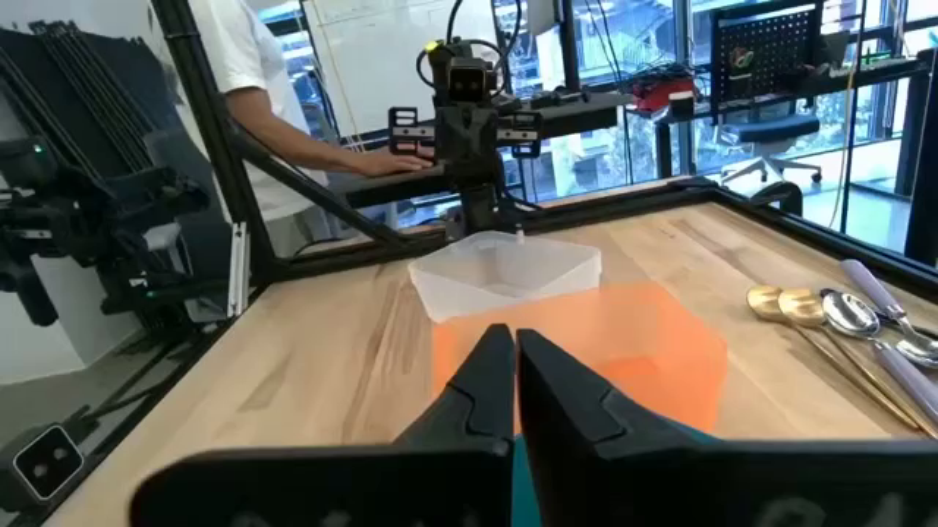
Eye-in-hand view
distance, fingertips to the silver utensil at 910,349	0.39 m
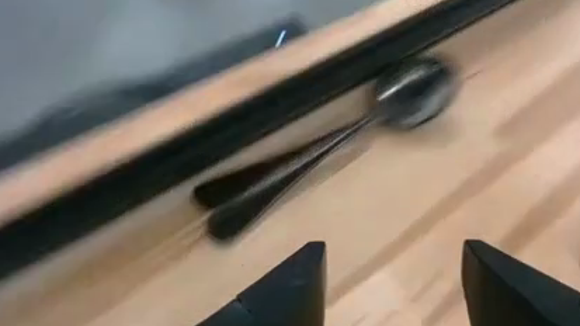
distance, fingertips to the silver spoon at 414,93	0.18 m
